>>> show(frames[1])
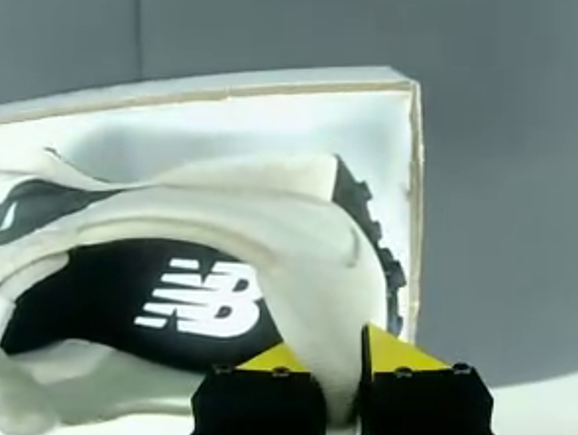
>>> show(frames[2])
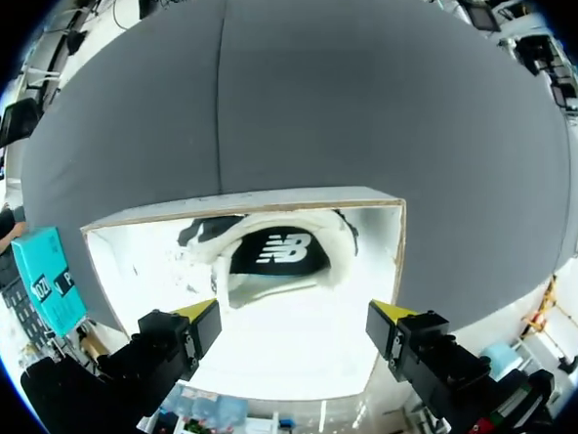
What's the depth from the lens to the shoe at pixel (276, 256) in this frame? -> I'd say 21.1cm.
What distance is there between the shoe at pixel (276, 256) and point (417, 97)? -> Looks like 27.9cm.
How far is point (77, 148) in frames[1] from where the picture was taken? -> Roughly 19.9cm from the viewpoint.
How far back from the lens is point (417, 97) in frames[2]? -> Roughly 20.6cm from the viewpoint.
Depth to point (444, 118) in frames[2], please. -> Close to 20.8cm.
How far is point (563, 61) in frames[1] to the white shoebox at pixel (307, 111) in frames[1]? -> I get 20.6cm.
